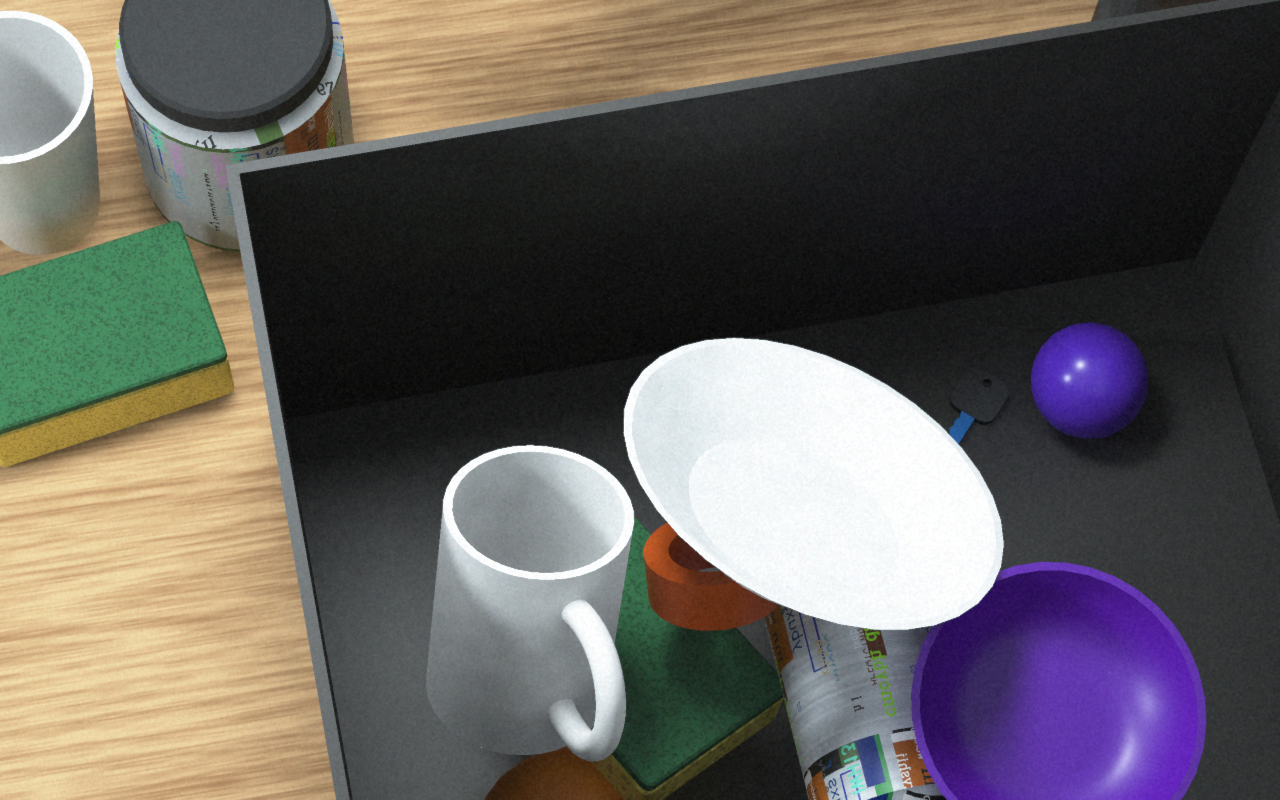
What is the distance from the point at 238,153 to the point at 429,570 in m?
0.183

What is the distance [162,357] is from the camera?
3.771 feet

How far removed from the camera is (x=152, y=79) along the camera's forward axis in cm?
110.9

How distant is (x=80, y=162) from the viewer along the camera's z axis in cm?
114.8

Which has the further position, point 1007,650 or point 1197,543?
point 1197,543

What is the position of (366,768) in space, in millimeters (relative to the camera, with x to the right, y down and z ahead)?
(-107, 144, 1124)

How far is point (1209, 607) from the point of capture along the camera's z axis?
116.4 centimetres

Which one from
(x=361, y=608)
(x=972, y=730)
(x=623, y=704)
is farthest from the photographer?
(x=361, y=608)

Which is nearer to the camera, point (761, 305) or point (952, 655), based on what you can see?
point (952, 655)

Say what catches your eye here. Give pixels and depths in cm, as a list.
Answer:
- mug (531, 624): 96.5 cm
- ball (1089, 380): 115.2 cm

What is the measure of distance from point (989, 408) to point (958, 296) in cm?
5.2

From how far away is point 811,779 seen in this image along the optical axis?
1020 mm

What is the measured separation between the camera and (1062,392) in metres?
1.157

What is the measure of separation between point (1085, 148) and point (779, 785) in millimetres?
275

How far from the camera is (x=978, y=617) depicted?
1015 mm

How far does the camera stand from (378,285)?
1.084 meters

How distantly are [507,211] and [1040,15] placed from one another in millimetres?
334

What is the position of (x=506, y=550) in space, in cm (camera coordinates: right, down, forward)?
(-4.8, 5.4, 102.7)
